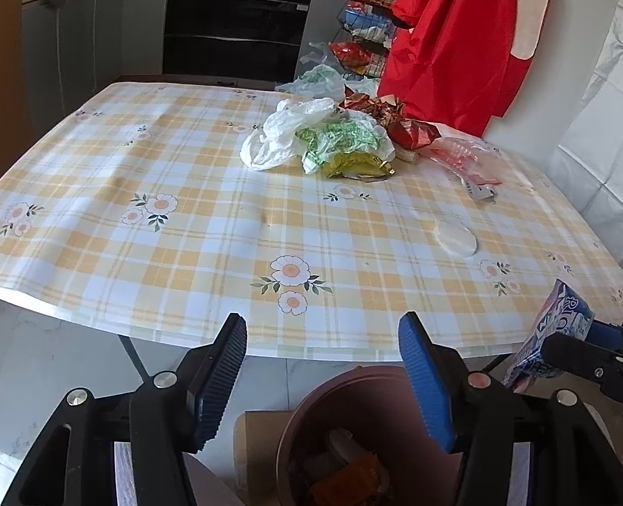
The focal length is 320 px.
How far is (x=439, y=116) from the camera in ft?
2.308

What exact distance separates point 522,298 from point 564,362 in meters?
0.266

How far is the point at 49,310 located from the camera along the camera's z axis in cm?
22.3

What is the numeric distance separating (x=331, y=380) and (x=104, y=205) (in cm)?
33.6

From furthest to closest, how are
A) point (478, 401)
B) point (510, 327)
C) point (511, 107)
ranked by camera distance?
1. point (511, 107)
2. point (510, 327)
3. point (478, 401)

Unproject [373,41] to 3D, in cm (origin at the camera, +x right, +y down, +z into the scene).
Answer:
(28.2, -96.6, 122.0)

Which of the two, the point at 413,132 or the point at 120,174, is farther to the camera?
the point at 413,132

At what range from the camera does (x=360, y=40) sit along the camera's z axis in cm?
132.0

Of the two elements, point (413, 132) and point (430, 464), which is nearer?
point (430, 464)

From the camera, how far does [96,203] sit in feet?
1.037

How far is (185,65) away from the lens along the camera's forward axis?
67.22 inches

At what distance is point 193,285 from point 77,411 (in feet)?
0.738

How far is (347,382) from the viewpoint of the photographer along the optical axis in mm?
360

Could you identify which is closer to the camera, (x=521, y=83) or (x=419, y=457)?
(x=419, y=457)

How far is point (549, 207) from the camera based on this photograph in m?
0.573

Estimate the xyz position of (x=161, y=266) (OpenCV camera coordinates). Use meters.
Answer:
(-0.143, 0.014, 0.283)

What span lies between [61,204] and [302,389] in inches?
24.76

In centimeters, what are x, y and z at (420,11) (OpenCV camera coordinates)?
(27.2, -60.4, 60.2)

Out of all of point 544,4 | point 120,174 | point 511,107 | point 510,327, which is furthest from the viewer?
point 511,107

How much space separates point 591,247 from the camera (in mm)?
505

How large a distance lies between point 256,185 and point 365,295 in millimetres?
194

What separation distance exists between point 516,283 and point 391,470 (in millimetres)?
385

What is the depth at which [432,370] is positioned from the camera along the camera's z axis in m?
0.082
